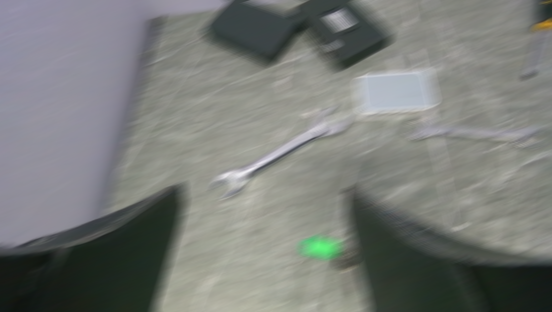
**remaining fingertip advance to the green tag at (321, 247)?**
roughly 2.3 inches

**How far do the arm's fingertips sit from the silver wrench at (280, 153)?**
roughly 11.1 inches

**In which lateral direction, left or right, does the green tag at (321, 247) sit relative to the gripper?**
right

